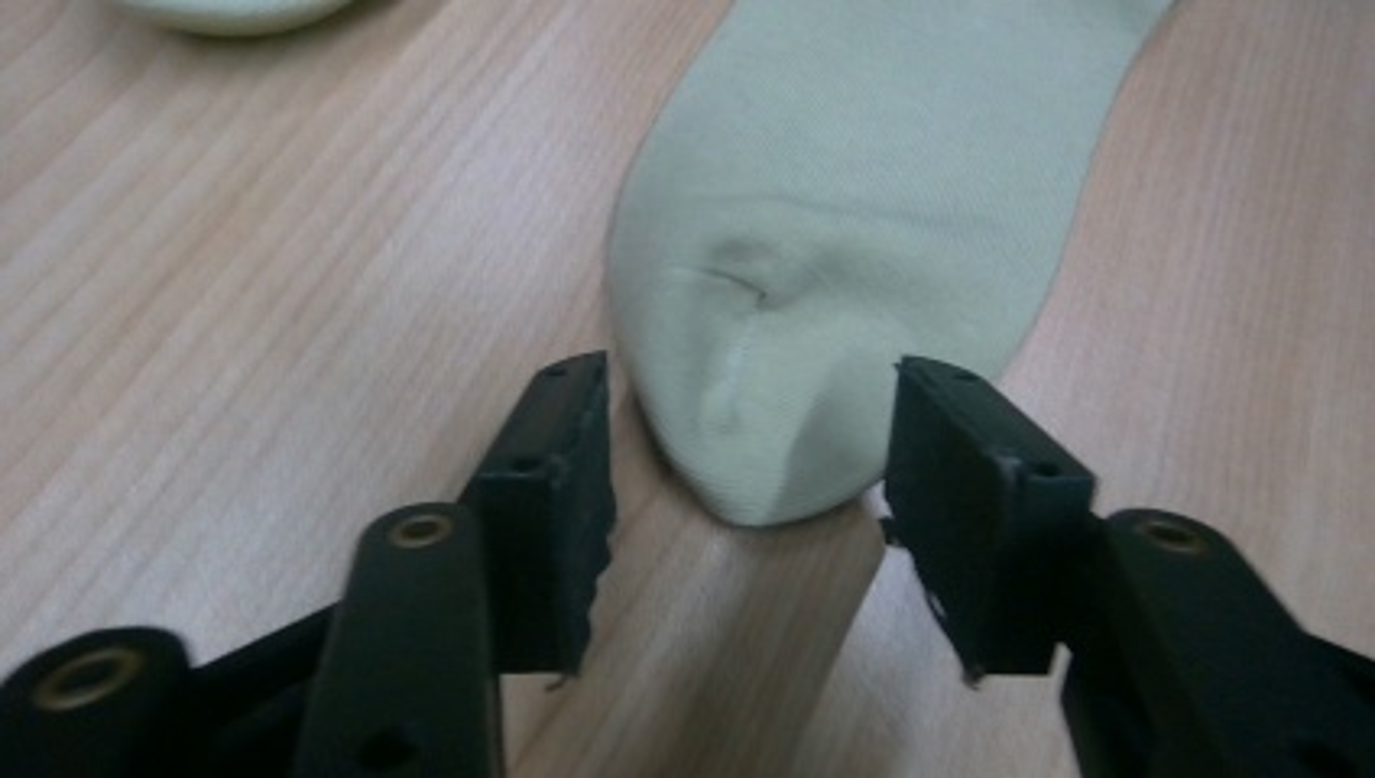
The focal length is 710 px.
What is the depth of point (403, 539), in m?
0.066
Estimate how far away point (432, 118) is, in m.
0.127
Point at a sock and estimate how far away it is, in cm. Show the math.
Position in the image: (848, 205)
Endpoints: (649, 136), (1038, 299)
Apparent size = sqrt((1038 - 649)^2 + (299 - 136)^2) = 422 px
Physical size ≈ 7.6 cm
Distance from the camera = focal length * physical size / apparent size = 710 * 7.6 / 422 = 12.8 cm
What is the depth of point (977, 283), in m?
0.122
